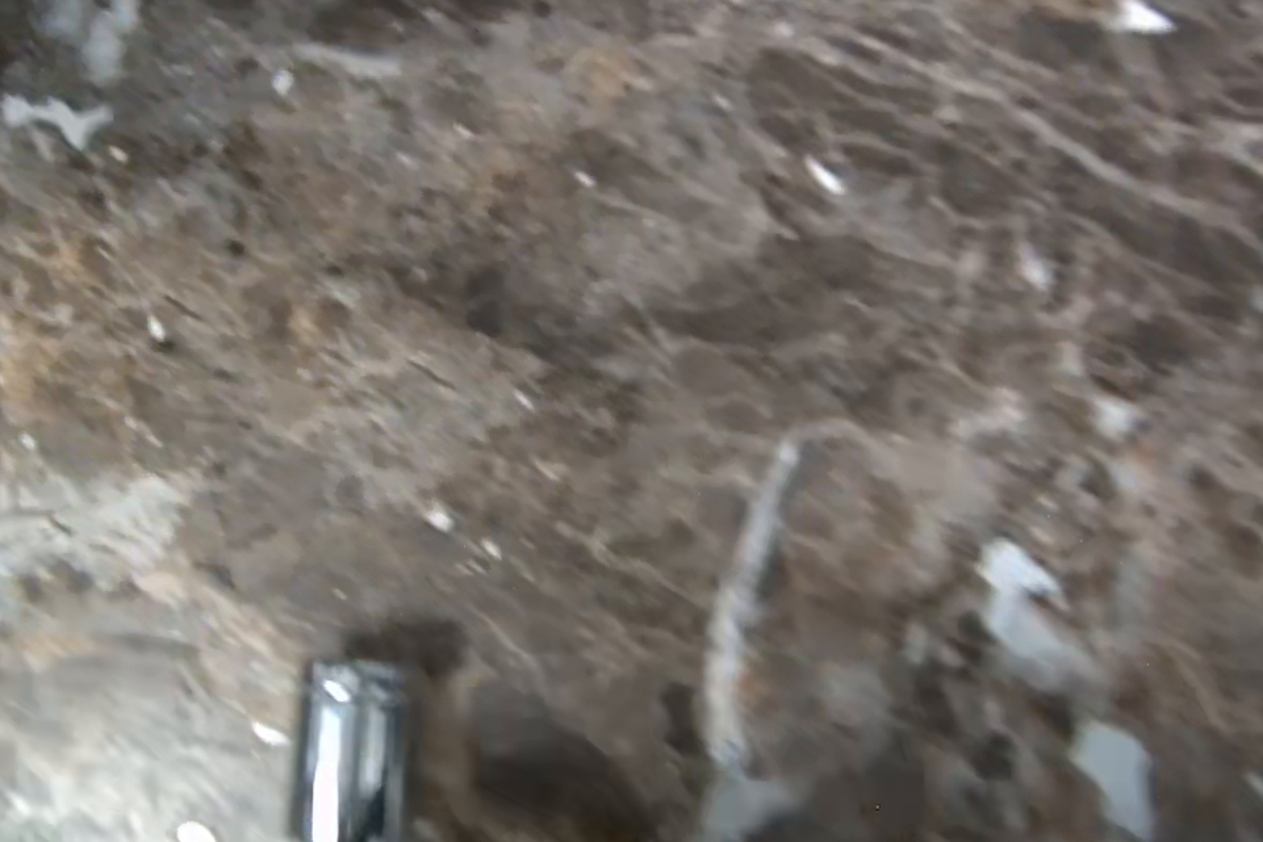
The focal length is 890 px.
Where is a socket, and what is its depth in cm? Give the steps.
Pixel: (354, 758)
Edge pixels: (292, 757), (409, 764)
Size in the image = sqrt((409 - 292)**2 + (764 - 757)**2) = 117 px
True size ~ 1.4 cm
Depth = focal length * true size / size in the image = 890 * 1.4 / 117 = 10.6 cm
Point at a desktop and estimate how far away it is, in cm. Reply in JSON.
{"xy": [626, 151], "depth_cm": 13.3}
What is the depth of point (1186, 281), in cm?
12.2
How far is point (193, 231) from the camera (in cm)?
13.7
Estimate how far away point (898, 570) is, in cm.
11.9
